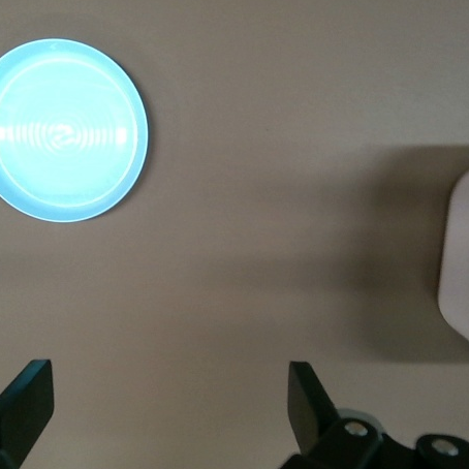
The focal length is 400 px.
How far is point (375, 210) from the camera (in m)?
0.448
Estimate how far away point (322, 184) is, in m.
0.442
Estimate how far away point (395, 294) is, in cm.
46.6
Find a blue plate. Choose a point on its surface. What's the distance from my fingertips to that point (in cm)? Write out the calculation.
Where the fingertips would meet: at (170, 384), depth ≈ 16.4 cm
Blue plate: at (59, 129), depth ≈ 42.7 cm
Ahead = object depth − fingertip depth = 42.7 − 16.4 = 26.3 cm
Right of the fingertips ≈ -13.5 cm
Down from the fingertips ≈ -17.3 cm
Total distance = √(ahead² + right² + down²) = √(26.3² + (-13.5)² + (-17.3)²) = 34.3 cm
